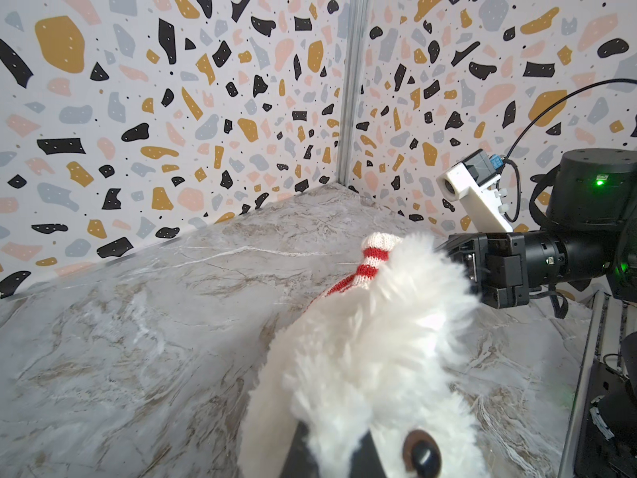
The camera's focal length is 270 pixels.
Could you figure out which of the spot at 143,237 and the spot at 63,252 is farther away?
spot at 143,237
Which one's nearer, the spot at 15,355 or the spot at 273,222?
spot at 15,355
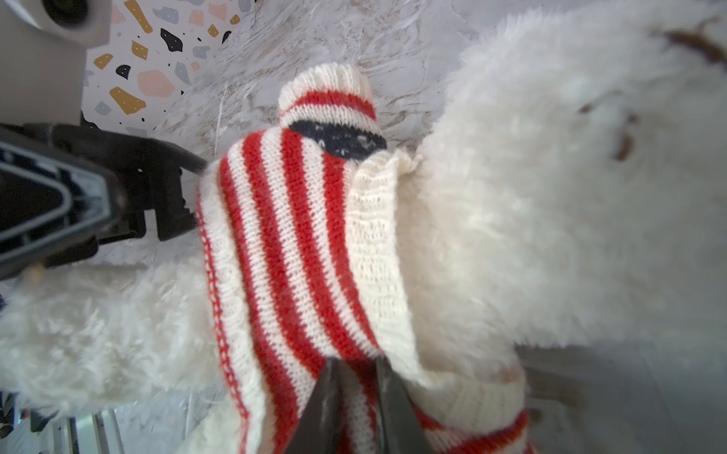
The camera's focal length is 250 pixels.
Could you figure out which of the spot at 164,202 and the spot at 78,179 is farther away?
spot at 164,202
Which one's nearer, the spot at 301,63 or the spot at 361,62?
spot at 361,62
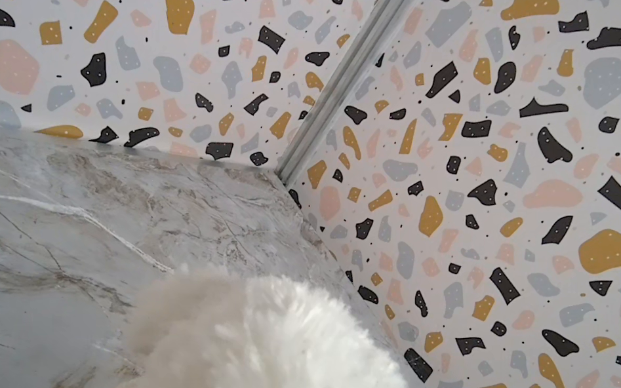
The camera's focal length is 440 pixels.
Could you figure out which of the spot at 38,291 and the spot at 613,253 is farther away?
spot at 613,253
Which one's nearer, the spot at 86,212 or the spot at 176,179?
spot at 86,212
